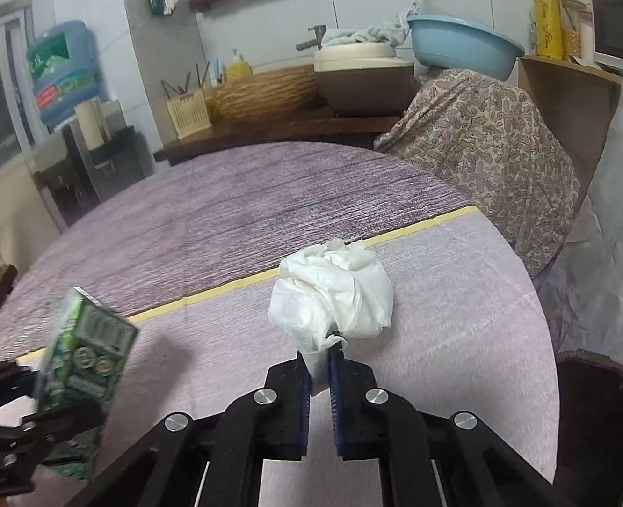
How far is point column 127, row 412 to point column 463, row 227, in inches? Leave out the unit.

12.9

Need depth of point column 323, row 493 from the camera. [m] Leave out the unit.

0.108

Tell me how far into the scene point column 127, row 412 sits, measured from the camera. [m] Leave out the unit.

0.153

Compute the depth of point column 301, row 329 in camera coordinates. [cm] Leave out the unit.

11.5

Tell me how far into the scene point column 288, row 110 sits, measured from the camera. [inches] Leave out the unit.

29.0

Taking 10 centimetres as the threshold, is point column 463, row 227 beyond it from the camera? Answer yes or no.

yes

